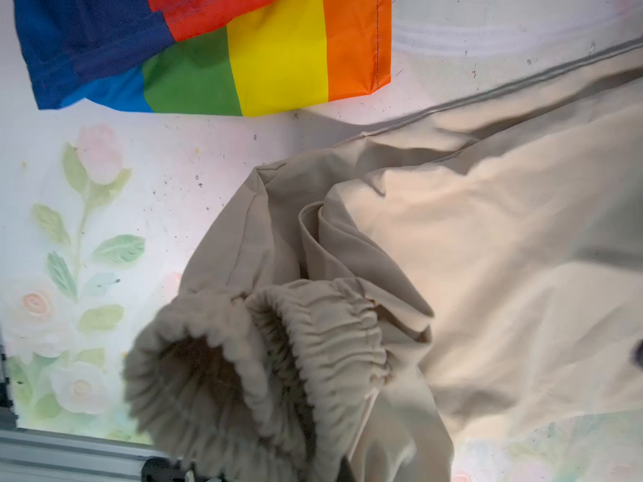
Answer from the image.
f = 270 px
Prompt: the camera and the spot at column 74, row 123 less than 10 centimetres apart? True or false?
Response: False

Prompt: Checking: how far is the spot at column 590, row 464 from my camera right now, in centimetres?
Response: Roughly 33.4 centimetres from the viewpoint.

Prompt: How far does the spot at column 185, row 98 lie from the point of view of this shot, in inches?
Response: The camera is 8.0 inches from the spot at column 185, row 98.

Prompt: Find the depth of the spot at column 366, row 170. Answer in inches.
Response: Maybe 9.2 inches.

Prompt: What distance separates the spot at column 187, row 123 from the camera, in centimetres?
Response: 22.3 centimetres.

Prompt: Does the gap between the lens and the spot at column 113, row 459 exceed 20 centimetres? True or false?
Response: True

